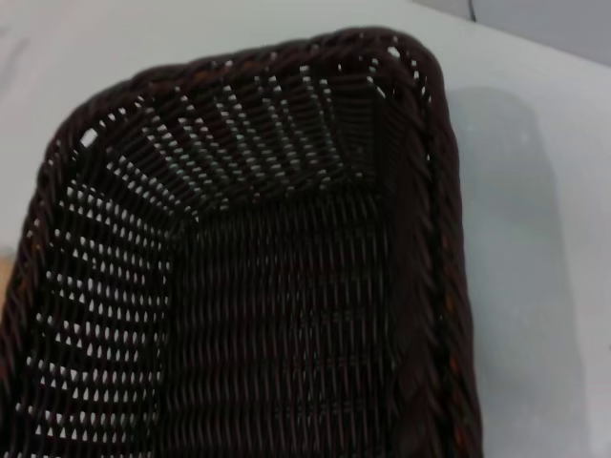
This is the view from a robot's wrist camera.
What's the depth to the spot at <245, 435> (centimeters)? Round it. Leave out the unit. 31
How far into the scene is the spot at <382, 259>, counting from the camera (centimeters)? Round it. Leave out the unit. 32
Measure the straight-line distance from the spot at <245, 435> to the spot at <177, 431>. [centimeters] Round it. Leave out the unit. 4
